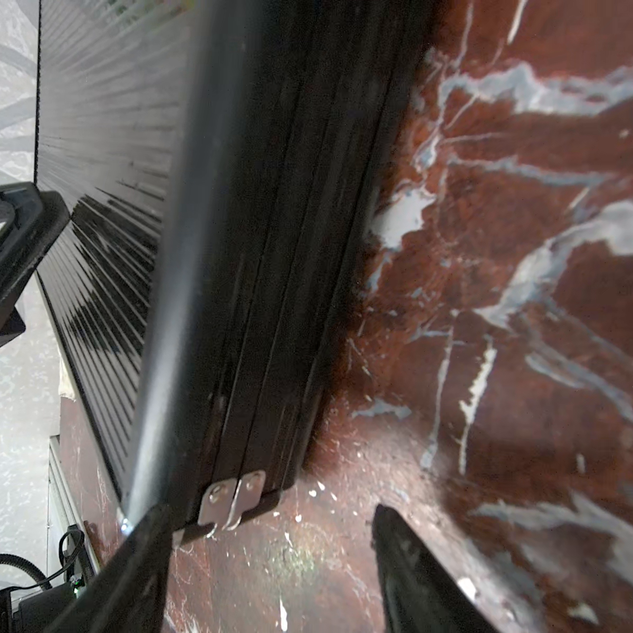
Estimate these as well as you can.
- the black case at (218, 115) left/right of gripper: left
- gripper-frame vertical shift to the black case at (218, 115) (m; count down as positive): -0.09
- jaw tips to the black case at (218, 115) forward along the gripper's axis (m): 0.02
